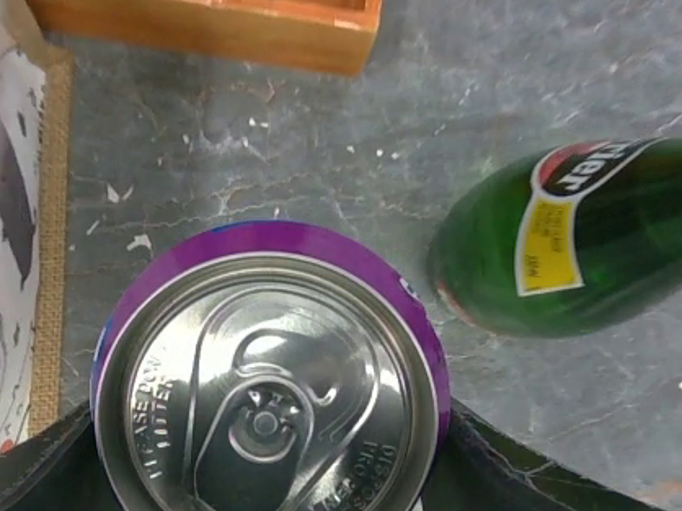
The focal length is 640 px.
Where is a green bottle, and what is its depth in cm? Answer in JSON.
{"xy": [591, 231], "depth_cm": 17.0}
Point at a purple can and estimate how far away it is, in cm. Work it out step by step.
Pixel: (271, 394)
Edges: (103, 332), (428, 471)
Apparent size = sqrt((428 - 103)^2 + (471 - 332)^2) = 353 px
Physical size ≈ 6.1 cm
Distance from the camera = focal length * physical size / apparent size = 640 * 6.1 / 353 = 11.1 cm
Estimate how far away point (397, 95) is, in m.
0.297
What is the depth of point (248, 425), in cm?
10.6
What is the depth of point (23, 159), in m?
0.244
